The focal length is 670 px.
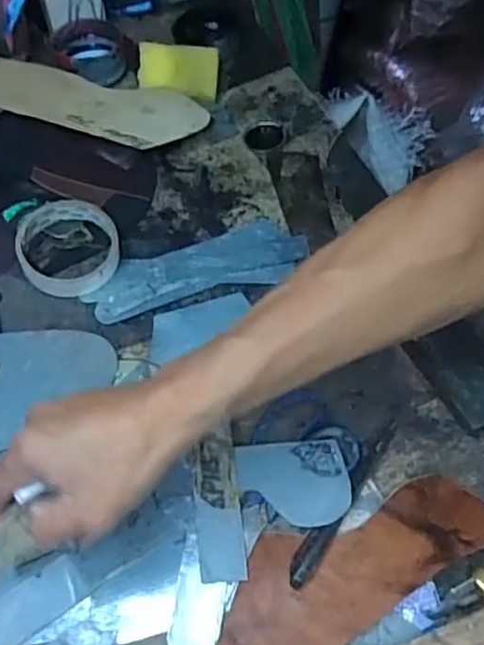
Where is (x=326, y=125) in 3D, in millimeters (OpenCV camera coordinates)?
(84, -197, 677)

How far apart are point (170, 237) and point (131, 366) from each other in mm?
168

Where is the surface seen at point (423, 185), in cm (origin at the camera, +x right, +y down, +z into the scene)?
(9.9, -7.5, 37.0)

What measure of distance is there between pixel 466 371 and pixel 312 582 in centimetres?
18.3

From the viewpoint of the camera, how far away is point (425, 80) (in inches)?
67.33

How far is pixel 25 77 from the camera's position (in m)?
0.665

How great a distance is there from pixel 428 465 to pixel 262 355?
0.174 metres

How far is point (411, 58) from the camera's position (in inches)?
66.64

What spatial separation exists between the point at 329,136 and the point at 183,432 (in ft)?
1.351

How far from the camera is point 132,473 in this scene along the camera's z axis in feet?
1.153

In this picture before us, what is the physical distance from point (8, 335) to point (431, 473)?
0.330 meters

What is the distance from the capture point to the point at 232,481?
17.56 inches

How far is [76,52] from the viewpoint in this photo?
74.7 centimetres

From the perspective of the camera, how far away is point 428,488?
44.2 centimetres

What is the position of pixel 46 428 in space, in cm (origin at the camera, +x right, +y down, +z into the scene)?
(-10.7, 5.8, 36.3)

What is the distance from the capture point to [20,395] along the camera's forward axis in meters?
0.482

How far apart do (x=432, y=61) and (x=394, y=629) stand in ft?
5.209

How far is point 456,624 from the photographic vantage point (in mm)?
381
